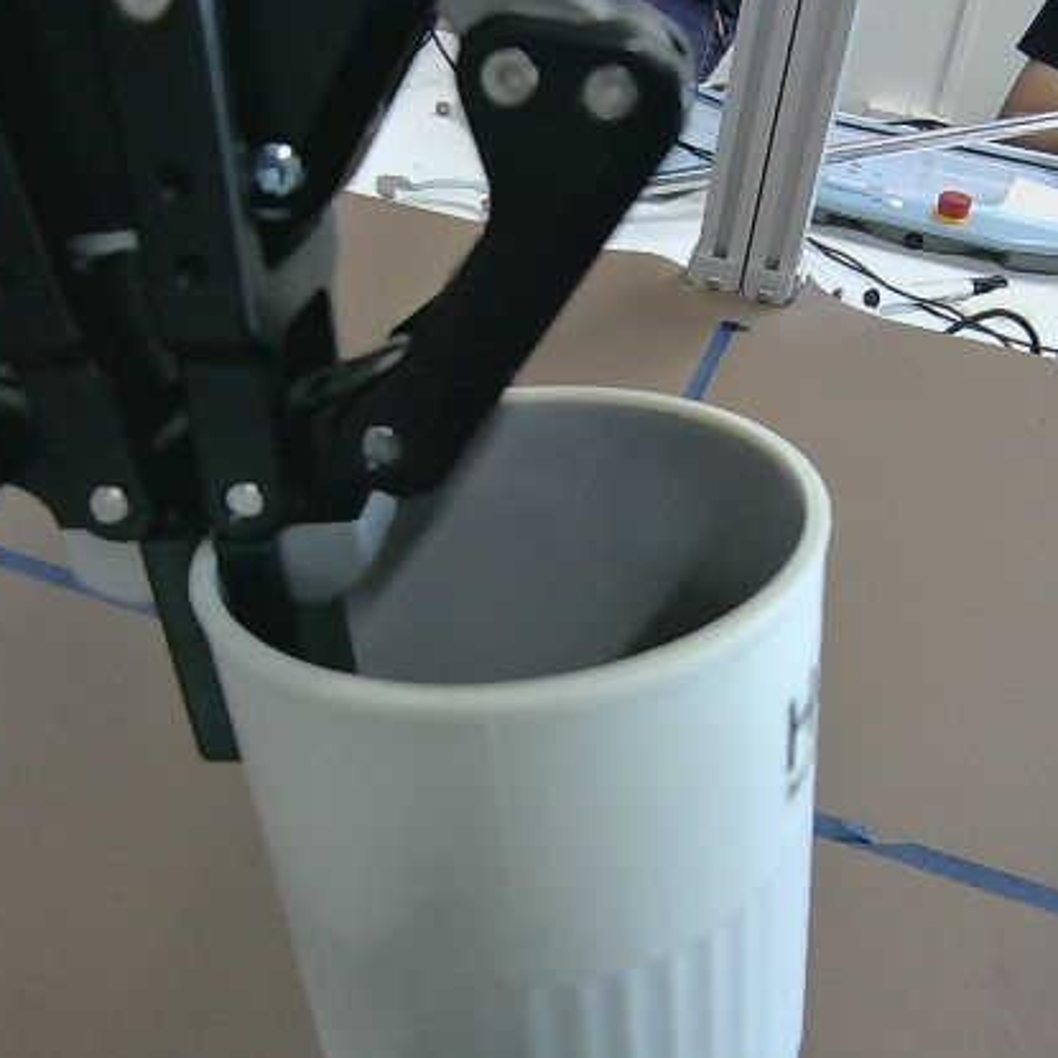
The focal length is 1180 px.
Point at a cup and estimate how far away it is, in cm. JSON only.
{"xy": [539, 822], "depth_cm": 13.9}
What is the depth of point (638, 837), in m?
0.143
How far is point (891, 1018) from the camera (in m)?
0.365
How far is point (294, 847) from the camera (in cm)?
15.4
